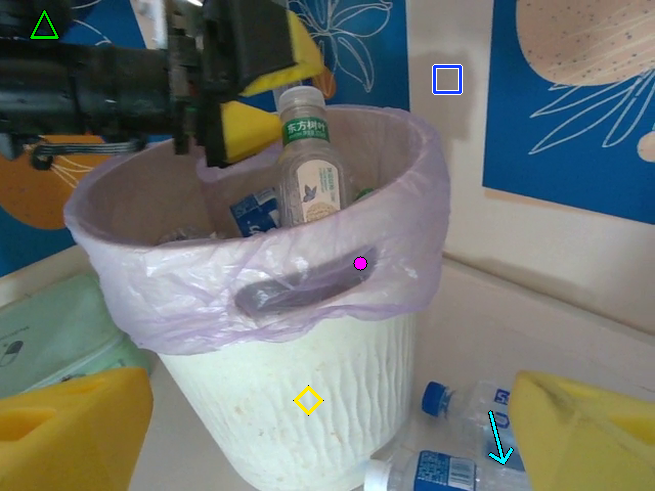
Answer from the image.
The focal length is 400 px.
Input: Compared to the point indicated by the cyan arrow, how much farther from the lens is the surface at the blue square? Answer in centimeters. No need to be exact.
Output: 19 cm
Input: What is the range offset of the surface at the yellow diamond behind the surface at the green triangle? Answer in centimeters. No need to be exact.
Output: 7 cm
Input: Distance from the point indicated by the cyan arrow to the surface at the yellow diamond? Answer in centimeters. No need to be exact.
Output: 19 cm
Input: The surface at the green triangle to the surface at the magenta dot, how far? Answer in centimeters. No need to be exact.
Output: 22 cm
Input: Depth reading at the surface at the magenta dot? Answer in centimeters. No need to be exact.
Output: 22 cm
